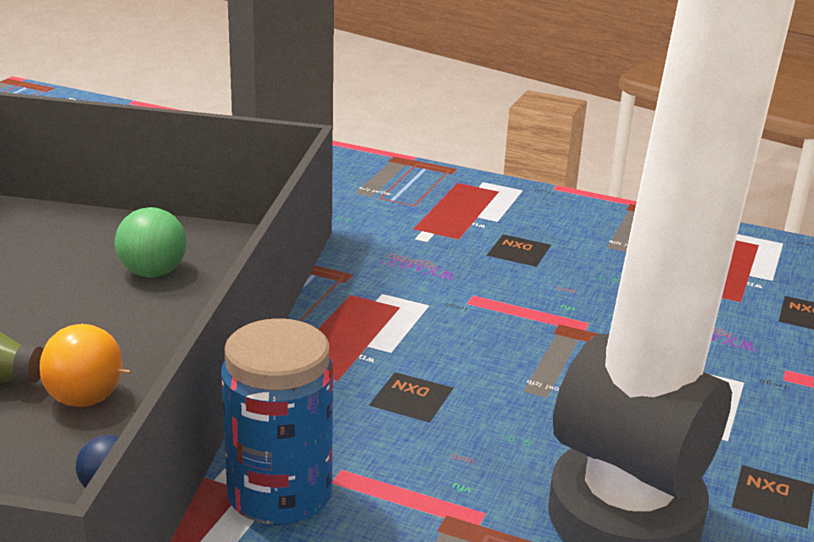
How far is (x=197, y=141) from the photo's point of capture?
45.83 inches

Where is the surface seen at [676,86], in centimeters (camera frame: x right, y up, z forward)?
(15.8, 10.8, 66.5)

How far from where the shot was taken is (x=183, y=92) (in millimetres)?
3442

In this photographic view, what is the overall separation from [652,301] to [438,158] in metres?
2.388

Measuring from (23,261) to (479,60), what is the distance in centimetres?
281.7

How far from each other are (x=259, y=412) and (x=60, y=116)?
569mm

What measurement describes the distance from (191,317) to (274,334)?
0.279 meters

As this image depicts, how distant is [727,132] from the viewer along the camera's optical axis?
0.660 m

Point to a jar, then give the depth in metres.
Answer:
(278,421), 0.746 metres

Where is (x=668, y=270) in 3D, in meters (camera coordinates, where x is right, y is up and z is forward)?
(0.161, 0.000, 0.697)

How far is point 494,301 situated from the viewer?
42.66 inches

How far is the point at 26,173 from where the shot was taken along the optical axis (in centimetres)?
121.8

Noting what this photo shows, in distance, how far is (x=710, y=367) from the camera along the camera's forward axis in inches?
39.20

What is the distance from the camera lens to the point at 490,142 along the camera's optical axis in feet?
10.460

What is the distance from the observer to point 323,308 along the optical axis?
105.8cm

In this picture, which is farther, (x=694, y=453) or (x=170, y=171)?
(x=170, y=171)

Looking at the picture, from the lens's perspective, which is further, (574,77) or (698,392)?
(574,77)

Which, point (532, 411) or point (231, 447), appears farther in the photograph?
point (532, 411)
